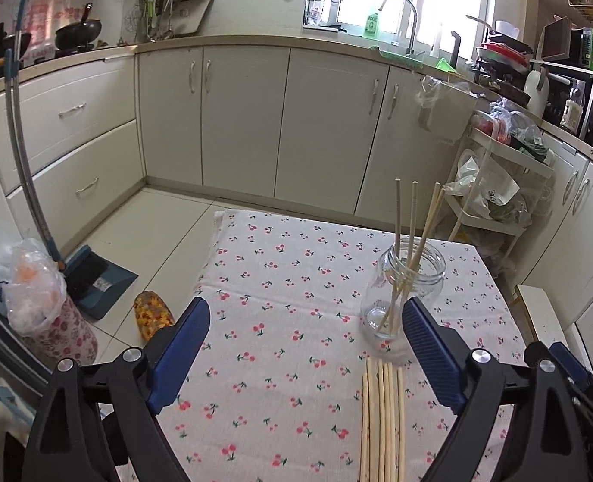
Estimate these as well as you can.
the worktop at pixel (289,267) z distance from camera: 39.8 cm
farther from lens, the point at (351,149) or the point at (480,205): the point at (351,149)
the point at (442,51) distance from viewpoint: 106.2 cm
